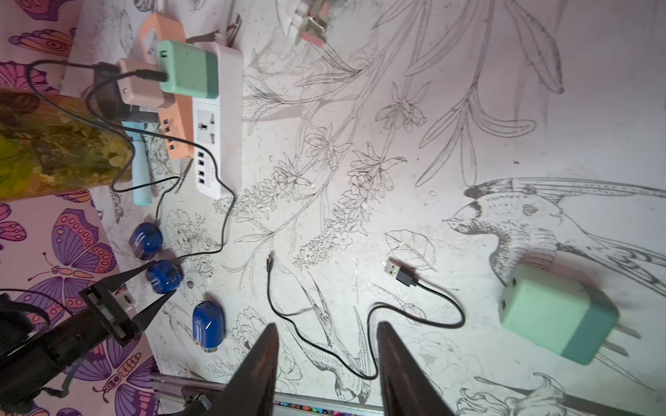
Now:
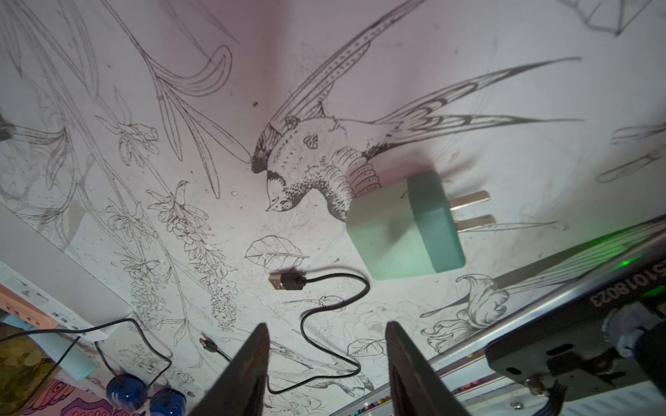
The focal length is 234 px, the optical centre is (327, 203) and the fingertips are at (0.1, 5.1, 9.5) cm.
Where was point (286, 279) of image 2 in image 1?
[405, 271]
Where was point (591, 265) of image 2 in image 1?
out of view
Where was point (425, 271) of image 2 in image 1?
[553, 348]
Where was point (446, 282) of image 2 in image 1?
[524, 369]
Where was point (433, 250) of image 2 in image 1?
[576, 340]
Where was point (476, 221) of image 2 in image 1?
[614, 346]
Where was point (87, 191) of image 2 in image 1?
[321, 108]
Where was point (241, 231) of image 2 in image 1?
[404, 216]
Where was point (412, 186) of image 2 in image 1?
[591, 292]
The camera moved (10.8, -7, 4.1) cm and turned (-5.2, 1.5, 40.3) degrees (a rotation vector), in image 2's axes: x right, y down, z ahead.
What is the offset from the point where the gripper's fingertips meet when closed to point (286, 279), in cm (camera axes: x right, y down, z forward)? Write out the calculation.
In image 1: (405, 271)
Lens distortion: small
With the camera's turn undone = (405, 271) rotated by (5.2, -1.5, -40.3) degrees = (416, 187)
Shift in x = 416 - 286 = 130 px
Pixels from centre = 416 - 327 = 89 px
Depth = (focal length * move right - pixels from centre * move ahead) / shift = (234 * 10.8 - 89 * 4.1) / 130 = (2527.2 - 364.9) / 130 = 2162.3 / 130 = 16.6 cm
Right of the camera: about -2.9 cm
Down from the camera: about 5.0 cm
From the fingertips = (right, down, depth) - fingertips = (-2.9, 5.0, 16.6) - (0.1, 5.1, 9.5) = (-3.0, -0.1, 7.1) cm
Between the fingers? no
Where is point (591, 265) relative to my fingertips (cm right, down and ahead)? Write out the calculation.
In image 1: out of view, so can't triangulate
Depth by eye: about 12.3 cm
Right of the camera: about 13.9 cm
Down from the camera: about 3.0 cm
From the fingertips = (right, down, depth) - fingertips = (13.9, 3.0, 12.3) - (0.1, 5.1, 9.5) = (13.8, -2.1, 2.8) cm
Between the fingers? no
